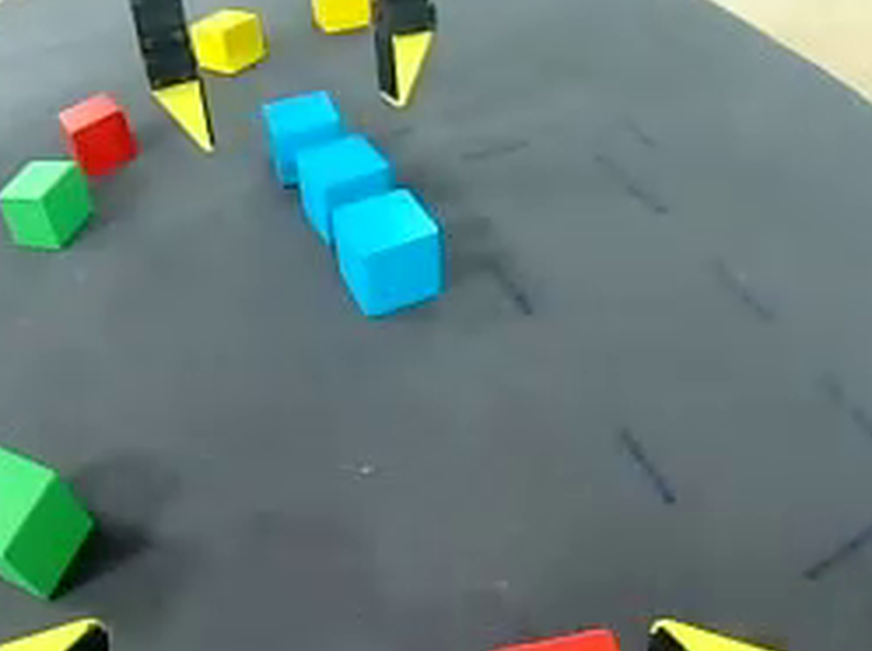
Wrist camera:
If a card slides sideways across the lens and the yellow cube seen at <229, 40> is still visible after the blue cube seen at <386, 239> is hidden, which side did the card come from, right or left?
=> right
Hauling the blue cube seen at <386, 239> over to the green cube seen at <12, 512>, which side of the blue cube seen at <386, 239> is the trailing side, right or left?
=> right
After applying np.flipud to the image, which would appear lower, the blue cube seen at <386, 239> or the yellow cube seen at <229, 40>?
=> the yellow cube
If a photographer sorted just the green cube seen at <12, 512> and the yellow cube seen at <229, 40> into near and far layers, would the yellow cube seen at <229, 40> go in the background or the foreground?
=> the background
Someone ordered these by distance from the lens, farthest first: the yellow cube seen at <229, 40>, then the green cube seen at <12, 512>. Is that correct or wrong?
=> correct
